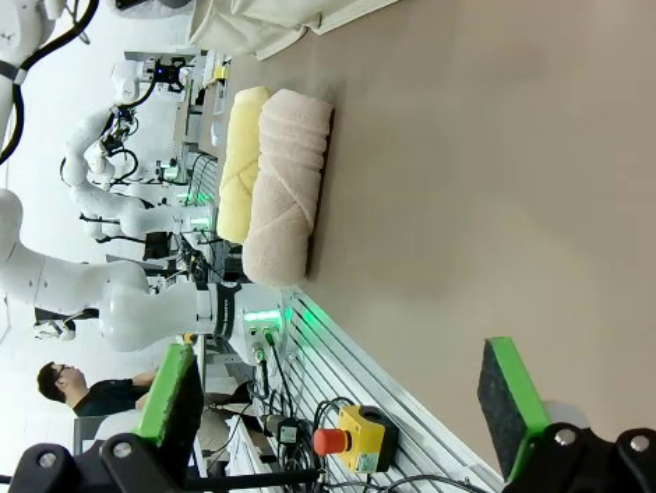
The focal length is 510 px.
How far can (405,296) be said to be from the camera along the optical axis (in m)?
0.394

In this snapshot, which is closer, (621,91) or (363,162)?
(621,91)

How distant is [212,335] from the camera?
3.796ft

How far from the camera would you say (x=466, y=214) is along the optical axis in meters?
0.328

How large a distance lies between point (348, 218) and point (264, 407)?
2.736ft

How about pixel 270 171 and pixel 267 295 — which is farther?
pixel 267 295

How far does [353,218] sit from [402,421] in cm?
32.0

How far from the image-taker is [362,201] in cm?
47.1

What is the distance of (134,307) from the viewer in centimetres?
97.4

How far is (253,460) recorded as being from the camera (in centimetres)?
119.4

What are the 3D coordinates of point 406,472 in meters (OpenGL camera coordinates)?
(0.103, -0.305, -0.630)

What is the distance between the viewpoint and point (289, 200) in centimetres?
54.3

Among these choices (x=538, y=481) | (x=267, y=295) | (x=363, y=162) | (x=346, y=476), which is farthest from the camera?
(x=267, y=295)

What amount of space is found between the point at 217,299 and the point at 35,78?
4.829m

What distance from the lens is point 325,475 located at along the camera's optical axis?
86.1 cm

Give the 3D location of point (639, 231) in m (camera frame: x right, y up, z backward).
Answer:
(0.144, 0.006, -0.204)

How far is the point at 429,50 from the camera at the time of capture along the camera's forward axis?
374 mm

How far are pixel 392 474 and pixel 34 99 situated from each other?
17.538 feet

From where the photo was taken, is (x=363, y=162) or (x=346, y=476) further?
(x=346, y=476)

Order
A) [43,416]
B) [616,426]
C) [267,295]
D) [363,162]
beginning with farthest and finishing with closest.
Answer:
[43,416], [267,295], [363,162], [616,426]

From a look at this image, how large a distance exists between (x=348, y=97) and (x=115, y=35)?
5.257 m

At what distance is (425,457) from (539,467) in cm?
56.0

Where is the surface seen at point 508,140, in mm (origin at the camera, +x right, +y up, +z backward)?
(110, 64, -291)
